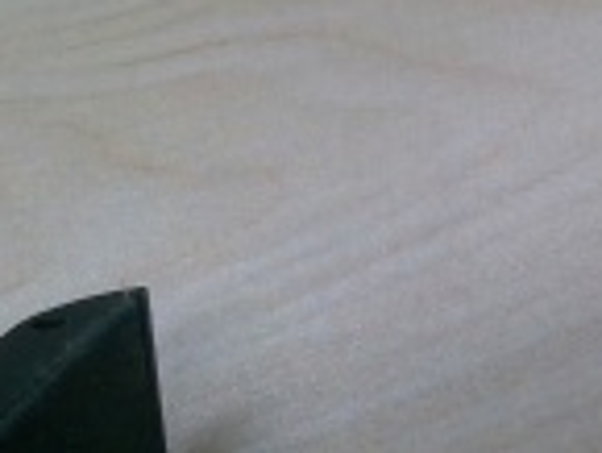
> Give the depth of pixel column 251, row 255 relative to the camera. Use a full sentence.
The camera is separated from pixel column 251, row 255 by 4.7 in.
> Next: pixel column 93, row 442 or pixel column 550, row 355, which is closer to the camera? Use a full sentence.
For pixel column 93, row 442 versus pixel column 550, row 355, closer to the camera is pixel column 93, row 442.
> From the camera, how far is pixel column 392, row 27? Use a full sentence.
The depth at pixel column 392, row 27 is 5.3 in.
